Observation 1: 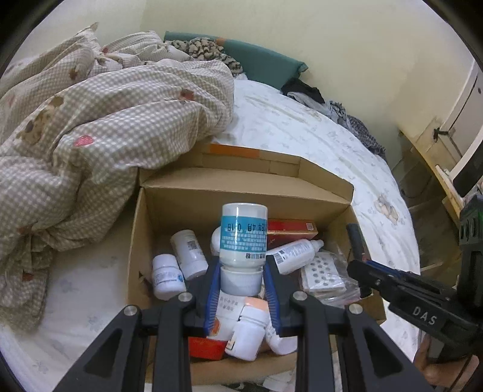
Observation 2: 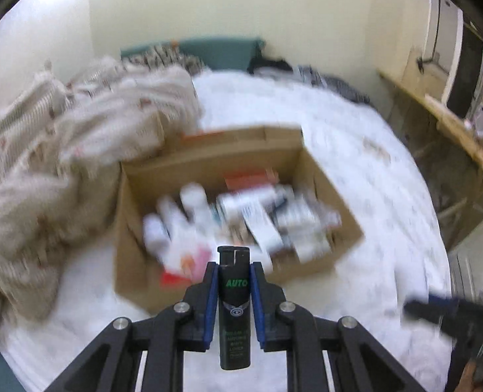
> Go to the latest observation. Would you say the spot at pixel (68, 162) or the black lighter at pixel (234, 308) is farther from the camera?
the spot at pixel (68, 162)
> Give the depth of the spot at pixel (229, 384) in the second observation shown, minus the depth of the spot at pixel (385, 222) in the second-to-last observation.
-9 inches
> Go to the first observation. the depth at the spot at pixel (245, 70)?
31 inches
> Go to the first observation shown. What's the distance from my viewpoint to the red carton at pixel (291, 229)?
10 inches
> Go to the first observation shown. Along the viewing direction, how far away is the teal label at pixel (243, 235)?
4 inches
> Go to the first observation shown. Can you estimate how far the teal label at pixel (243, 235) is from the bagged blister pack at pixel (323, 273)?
7 inches
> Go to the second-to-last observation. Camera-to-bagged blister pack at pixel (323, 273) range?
9 inches
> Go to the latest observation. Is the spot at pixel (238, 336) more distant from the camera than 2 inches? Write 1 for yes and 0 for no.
1
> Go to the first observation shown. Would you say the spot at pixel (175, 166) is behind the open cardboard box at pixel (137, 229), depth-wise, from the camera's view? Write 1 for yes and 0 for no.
1
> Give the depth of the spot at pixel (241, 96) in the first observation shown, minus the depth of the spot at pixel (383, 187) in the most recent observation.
9 inches
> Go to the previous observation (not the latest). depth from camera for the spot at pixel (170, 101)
7 inches
